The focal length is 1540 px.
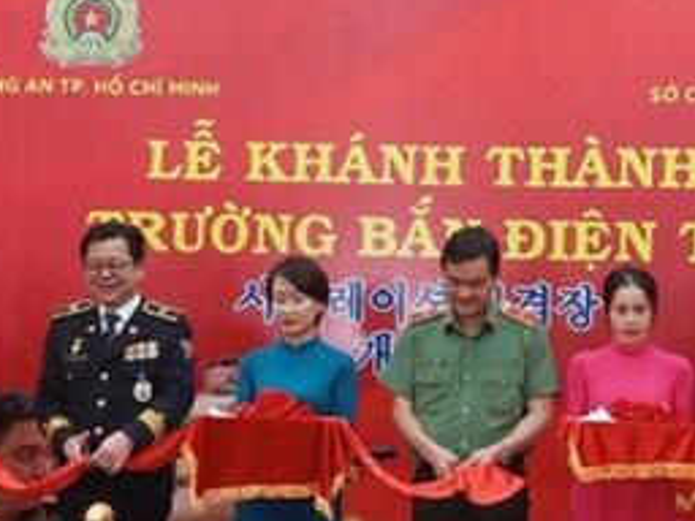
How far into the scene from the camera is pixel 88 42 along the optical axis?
18.6ft

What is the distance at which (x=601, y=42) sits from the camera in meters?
5.43

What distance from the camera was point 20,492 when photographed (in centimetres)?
414

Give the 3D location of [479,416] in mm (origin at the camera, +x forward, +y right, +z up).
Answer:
(4629, 397, -471)

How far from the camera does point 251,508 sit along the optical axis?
440 centimetres

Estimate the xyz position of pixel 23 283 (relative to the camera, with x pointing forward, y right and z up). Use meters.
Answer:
(5.67, -1.18, -0.08)

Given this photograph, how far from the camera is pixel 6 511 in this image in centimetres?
418

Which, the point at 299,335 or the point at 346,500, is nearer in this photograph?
the point at 299,335

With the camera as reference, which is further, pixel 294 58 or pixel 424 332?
pixel 294 58

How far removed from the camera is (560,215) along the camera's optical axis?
5.44 m

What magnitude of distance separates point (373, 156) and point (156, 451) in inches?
63.9

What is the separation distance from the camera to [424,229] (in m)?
5.51

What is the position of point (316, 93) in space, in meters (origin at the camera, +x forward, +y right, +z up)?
(5.57, -0.11, 0.60)

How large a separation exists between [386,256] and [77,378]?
1.36m

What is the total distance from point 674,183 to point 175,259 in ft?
5.93

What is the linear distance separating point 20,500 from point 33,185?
177 centimetres

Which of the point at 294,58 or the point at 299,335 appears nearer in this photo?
the point at 299,335

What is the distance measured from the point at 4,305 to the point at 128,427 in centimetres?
143

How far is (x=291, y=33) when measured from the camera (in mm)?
5593

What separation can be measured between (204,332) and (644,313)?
1.71 m

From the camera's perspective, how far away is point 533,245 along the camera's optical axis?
17.9 feet
